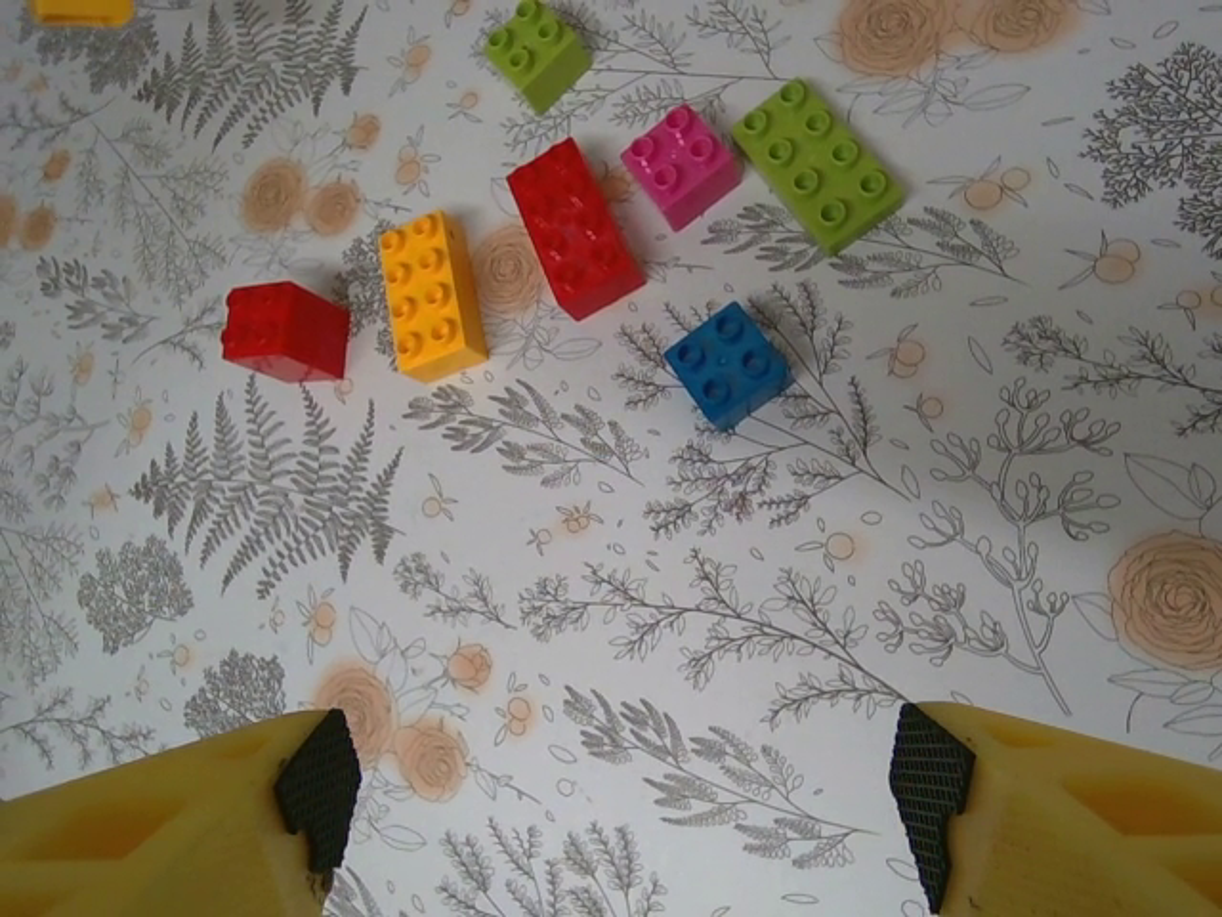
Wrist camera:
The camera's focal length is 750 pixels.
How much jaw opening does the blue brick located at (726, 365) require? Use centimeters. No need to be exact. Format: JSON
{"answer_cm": 3}

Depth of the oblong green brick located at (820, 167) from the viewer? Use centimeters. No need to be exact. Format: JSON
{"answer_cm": 26}

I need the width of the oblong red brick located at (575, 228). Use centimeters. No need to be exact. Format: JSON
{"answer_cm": 3}

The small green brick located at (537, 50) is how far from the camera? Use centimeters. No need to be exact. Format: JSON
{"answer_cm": 30}

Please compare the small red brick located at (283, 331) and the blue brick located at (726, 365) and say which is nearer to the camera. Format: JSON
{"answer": "blue brick"}

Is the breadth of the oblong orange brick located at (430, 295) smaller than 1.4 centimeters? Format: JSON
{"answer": false}

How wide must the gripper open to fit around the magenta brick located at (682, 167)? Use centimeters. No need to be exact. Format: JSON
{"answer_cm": 3}

